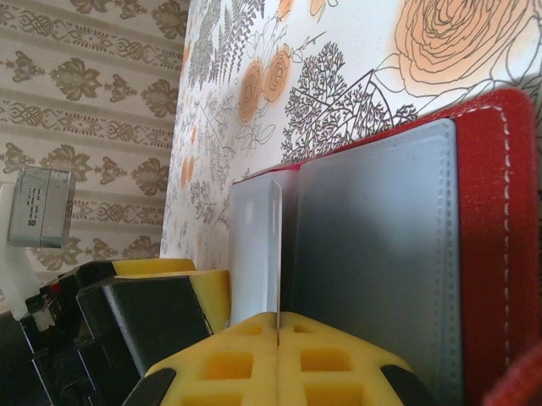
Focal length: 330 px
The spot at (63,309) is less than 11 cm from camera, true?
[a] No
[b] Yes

a

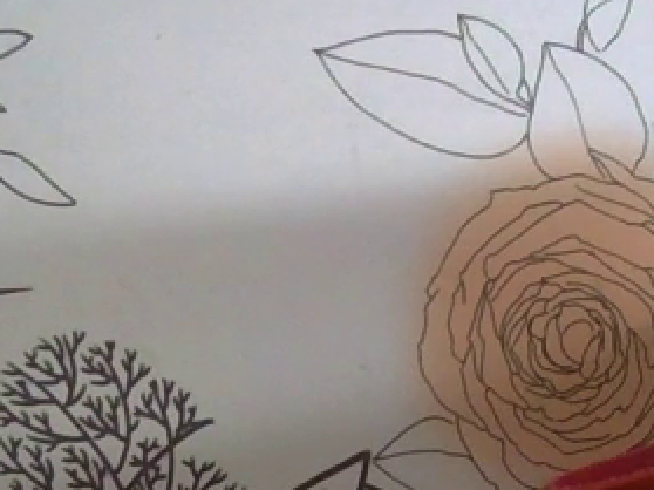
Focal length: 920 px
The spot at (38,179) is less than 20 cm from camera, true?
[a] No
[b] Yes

b

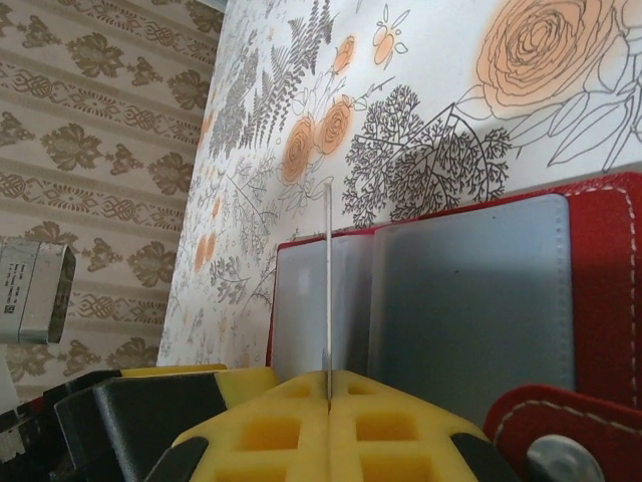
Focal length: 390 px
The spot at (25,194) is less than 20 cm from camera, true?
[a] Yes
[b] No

b

